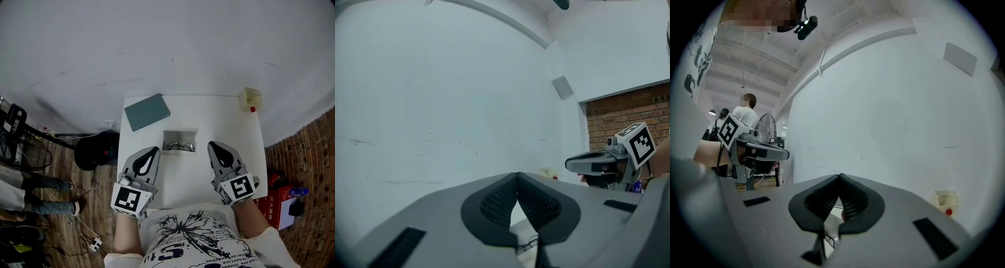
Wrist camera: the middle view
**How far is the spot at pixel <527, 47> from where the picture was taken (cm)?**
The camera is 71 centimeters from the spot at pixel <527, 47>.

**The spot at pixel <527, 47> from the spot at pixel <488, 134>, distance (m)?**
Estimated: 0.90 meters.

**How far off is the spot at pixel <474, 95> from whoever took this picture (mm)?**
476 millimeters or so.

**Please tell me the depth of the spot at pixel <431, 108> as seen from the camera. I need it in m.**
It's 0.38 meters away.

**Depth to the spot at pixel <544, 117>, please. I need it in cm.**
It's about 73 centimeters away.

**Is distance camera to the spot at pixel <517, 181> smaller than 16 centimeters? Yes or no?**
yes

